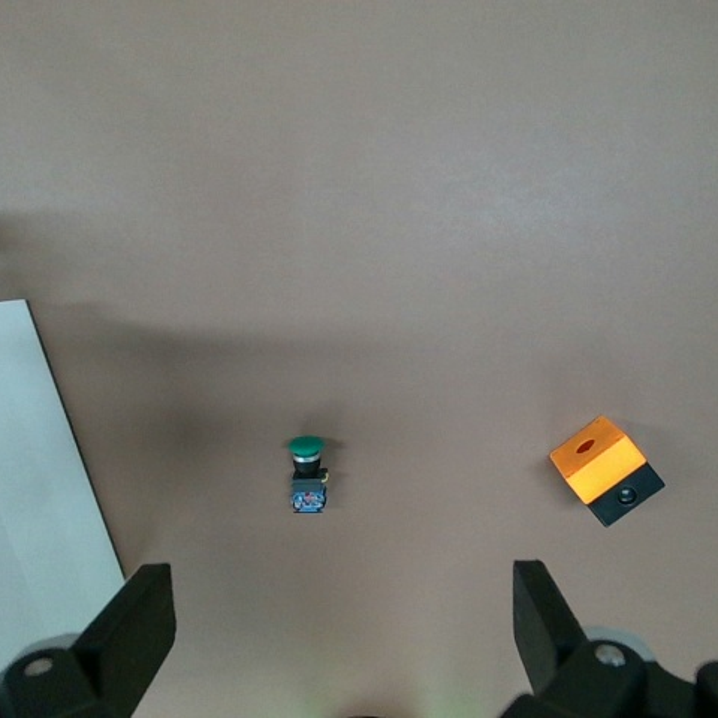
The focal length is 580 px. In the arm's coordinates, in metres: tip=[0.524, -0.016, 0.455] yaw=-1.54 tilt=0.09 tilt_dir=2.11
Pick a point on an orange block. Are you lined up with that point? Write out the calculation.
Orange block: at (594, 459)
Going straight down, the gripper lands at: (401, 347)
Error right in the picture ≈ 0.188 m
Error up in the picture ≈ -0.101 m
Picture right, in the arm's axes = (cos(yaw), sin(yaw)) = (cos(-1.54), sin(-1.54)) = (0.031, -1.000)
Picture up, in the arm's axes = (-sin(yaw), cos(yaw)) = (1.000, 0.031)
Move = error right · picture right + error up · picture up = 0.188 · (0.031, -1.000) + (-0.101) · (1.000, 0.031) = (-0.095, -0.191) m
New position = tip + move = (0.524, -0.016) + (-0.095, -0.191) = (0.429, -0.207) m
Length of the move = √((-0.095)² + (-0.191)²) = 0.213 m
Lined up (within 0.02 m)? 0.213 ≥ 0.02, so no
